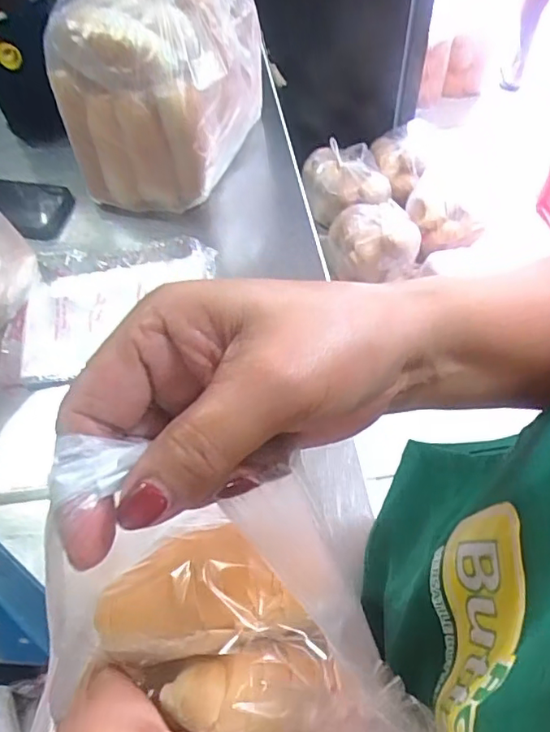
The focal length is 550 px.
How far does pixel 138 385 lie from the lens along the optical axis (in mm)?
167

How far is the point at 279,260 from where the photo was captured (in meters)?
0.655

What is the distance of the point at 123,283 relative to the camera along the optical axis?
611 mm

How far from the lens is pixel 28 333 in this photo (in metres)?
0.585

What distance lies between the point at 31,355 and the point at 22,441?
86 millimetres

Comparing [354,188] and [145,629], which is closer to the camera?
[145,629]

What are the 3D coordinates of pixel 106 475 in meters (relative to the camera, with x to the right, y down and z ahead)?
(-0.049, 0.032, 0.161)

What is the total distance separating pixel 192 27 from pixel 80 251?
0.254 m

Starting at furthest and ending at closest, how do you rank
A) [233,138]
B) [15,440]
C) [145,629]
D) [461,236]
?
[461,236] → [233,138] → [15,440] → [145,629]

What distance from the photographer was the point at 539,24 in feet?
5.408

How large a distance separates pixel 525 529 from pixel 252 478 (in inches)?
4.15

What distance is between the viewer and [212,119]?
1.967ft

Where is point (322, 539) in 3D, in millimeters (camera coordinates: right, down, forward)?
(21, 76, 237)

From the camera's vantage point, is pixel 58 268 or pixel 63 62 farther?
pixel 58 268

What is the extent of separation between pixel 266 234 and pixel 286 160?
3.81 inches

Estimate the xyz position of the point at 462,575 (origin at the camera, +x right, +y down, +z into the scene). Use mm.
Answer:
(79, 88, 223)

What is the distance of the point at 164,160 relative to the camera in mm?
615

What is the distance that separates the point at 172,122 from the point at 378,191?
952 millimetres

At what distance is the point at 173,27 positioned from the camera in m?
0.564

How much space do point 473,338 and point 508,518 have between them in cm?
7.1

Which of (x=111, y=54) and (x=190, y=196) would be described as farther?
(x=190, y=196)

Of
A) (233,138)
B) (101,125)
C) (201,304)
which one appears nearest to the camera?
(201,304)

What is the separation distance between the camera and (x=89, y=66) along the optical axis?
22.50 inches
